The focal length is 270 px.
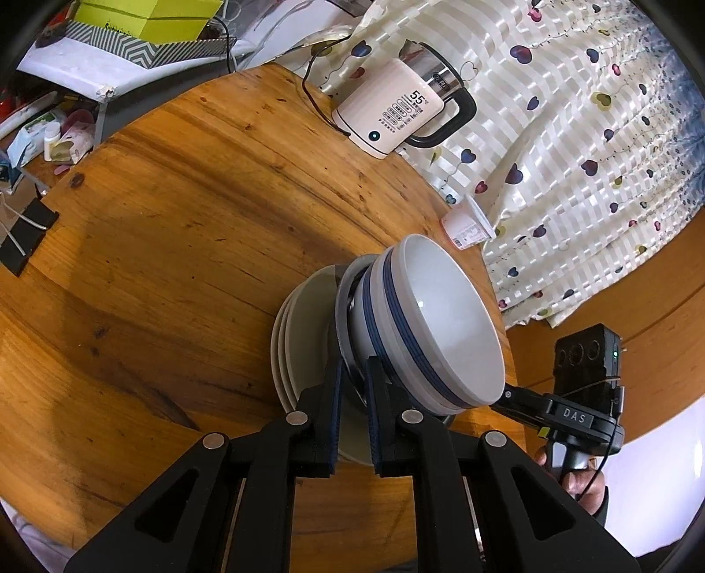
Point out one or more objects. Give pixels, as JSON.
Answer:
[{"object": "cream curtain", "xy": [595, 146]}]

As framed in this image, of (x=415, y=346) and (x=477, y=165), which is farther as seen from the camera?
(x=477, y=165)

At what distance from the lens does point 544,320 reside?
101.9cm

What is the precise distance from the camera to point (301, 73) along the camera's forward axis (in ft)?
1.591

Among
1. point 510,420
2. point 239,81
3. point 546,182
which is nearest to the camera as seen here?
point 239,81

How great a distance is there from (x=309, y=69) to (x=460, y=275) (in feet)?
1.913

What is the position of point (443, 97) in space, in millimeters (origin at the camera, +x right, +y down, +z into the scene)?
(174, -371, 386)

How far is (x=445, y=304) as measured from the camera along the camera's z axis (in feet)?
0.613

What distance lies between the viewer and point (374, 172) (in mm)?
435

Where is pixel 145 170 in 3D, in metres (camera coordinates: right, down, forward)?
(-0.159, -0.096, 0.148)

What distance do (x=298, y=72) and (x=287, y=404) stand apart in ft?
2.277

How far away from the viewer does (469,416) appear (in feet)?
1.009

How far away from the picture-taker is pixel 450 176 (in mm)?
712

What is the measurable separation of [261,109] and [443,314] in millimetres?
339

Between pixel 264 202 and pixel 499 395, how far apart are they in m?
0.234

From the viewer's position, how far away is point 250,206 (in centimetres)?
21.0

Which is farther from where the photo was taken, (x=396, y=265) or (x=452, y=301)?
(x=452, y=301)

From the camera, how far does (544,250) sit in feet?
2.910
